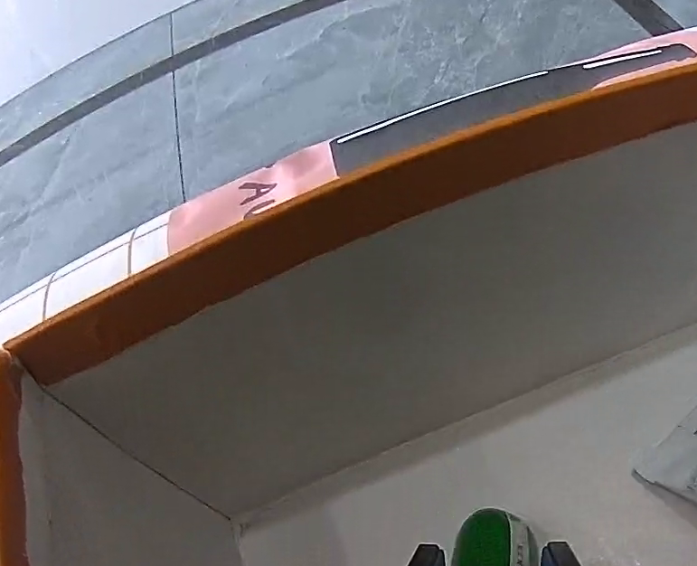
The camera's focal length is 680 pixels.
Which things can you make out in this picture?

Orange-rimmed box, green object, gripper tips, pale packet, pink item with lettering, grey tiles

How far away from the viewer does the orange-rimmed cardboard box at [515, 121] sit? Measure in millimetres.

It's 122 mm away.

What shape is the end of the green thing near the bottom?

Its visible end is rounded, like a dome.

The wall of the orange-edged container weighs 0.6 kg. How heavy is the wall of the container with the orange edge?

0.6 kg

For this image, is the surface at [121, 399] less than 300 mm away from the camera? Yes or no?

Yes

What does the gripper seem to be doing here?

Gripping or handling an item in a box

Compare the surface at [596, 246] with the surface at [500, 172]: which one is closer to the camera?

The surface at [500, 172], by the look of it.

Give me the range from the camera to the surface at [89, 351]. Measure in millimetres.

Depth: 133 mm.

